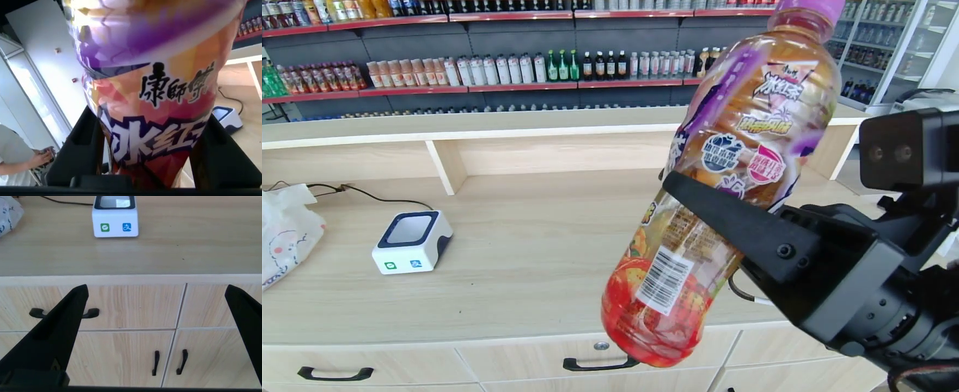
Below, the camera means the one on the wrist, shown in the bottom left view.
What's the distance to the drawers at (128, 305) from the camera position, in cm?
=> Roughly 33.5 cm.
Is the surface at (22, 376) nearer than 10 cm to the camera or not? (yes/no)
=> Yes.
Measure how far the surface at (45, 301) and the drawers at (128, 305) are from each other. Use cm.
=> Roughly 15.1 cm.
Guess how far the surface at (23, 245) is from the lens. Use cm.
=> Roughly 37.6 cm.
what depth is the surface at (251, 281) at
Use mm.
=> Roughly 294 mm.
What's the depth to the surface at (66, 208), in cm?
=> Roughly 53.3 cm.
